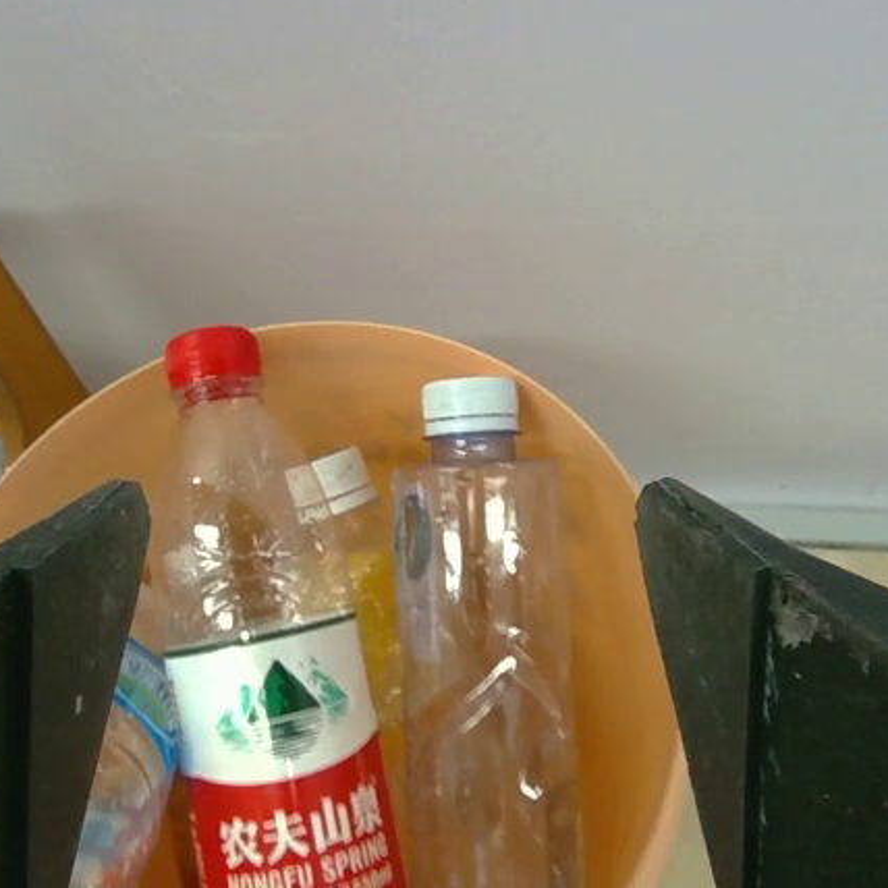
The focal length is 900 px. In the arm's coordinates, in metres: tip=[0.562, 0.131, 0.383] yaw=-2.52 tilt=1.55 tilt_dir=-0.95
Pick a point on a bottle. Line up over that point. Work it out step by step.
Bottle: at (490, 806)
Spot straight below the gripper: (464, 762)
Gap right in the picture: about 0.007 m
Gap up in the picture: about -0.011 m
Picture right, in the arm's axes = (cos(yaw), sin(yaw)) = (cos(-2.52), sin(-2.52)) = (-0.813, -0.582)
Picture up, in the arm's axes = (-sin(yaw), cos(yaw)) = (0.582, -0.813)
Move = gap right * picture right + gap up * picture up = 0.007 * (-0.813, -0.582) + (-0.011) * (0.582, -0.813) = (-0.012, 0.005) m
New position = tip + move = (0.562, 0.131) + (-0.012, 0.005) = (0.550, 0.136) m
Length of the move = sqrt((-0.012)^2 + 0.005^2) = 0.013 m
Lined up to begin with (within 0.02 m)? 0.013 < 0.02, so yes
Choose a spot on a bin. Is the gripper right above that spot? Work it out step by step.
Bin: at (349, 368)
Spot straight below the gripper: (464, 762)
Gap right in the picture: about -0.032 m
Gap up in the picture: about 0.122 m
Picture right, in the arm's axes = (cos(yaw), sin(yaw)) = (cos(-2.52), sin(-2.52)) = (-0.813, -0.582)
Picture up, in the arm's axes = (-sin(yaw), cos(yaw)) = (0.582, -0.813)
Move = gap right * picture right + gap up * picture up = -0.032 * (-0.813, -0.582) + 0.122 * (0.582, -0.813) = (0.097, -0.081) m
New position = tip + move = (0.562, 0.131) + (0.097, -0.081) = (0.659, 0.050) m
Length of the move = sqrt(0.097^2 + (-0.081)^2) = 0.126 m
Lined up (within 0.02 m)? 0.126 >= 0.02, so no
